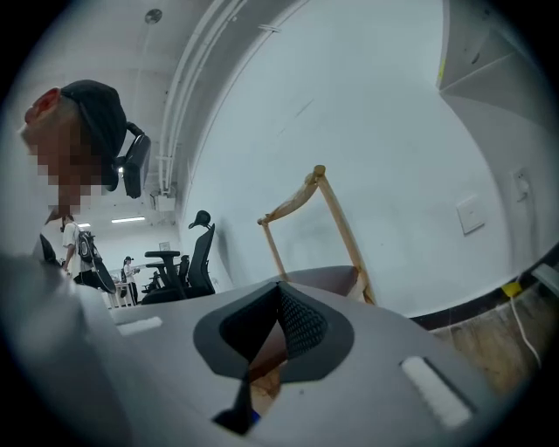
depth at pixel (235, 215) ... 1.06 meters
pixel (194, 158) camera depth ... 2.00 meters
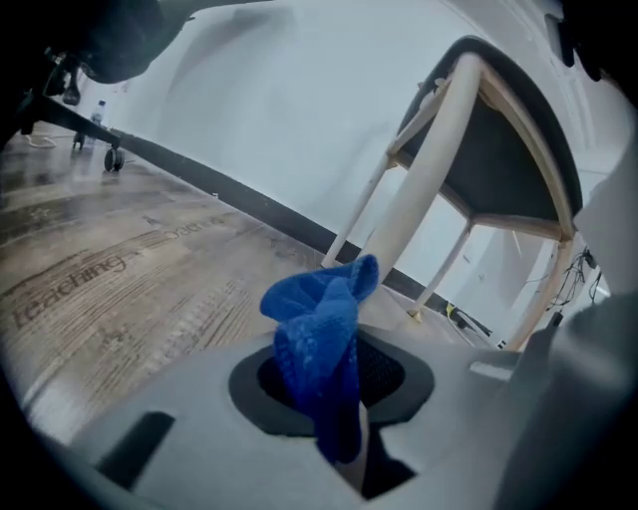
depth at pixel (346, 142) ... 0.44 meters
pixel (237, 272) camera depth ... 0.22 meters
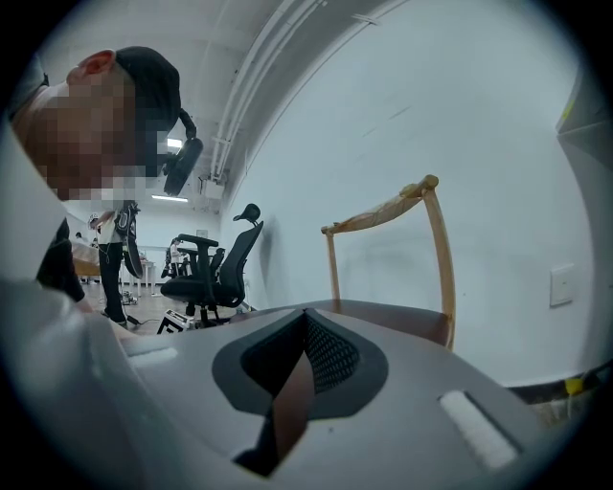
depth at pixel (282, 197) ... 1.15 meters
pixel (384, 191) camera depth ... 0.49 meters
